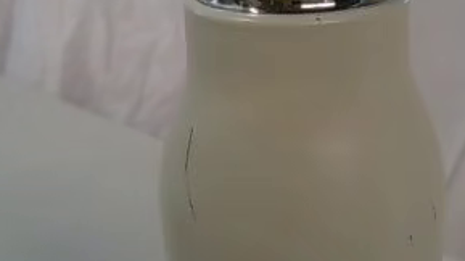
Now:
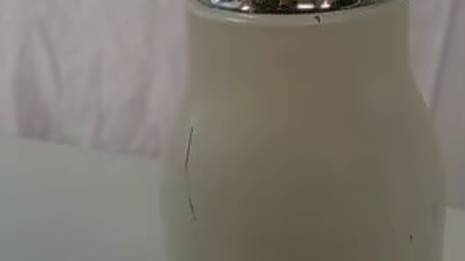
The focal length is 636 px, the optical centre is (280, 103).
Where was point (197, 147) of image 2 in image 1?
moved
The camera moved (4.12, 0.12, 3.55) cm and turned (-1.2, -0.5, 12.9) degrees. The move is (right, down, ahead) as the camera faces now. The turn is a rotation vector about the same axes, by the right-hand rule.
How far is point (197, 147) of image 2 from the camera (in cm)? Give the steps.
Same point in image 1: it moved, so can't triangulate
Estimated depth ~ 13.3 cm
